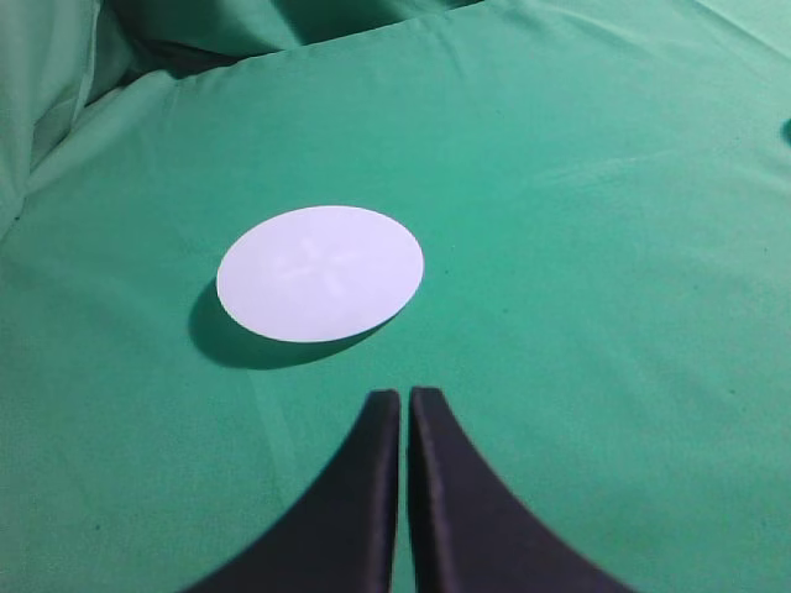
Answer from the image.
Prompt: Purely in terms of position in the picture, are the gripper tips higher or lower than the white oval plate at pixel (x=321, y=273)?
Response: Lower.

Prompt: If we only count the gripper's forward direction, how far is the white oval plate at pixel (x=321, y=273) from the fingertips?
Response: 22.4 centimetres.

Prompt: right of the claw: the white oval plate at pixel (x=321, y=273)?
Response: No.

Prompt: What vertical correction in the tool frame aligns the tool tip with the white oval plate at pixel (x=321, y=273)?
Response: Down 5.1 centimetres.

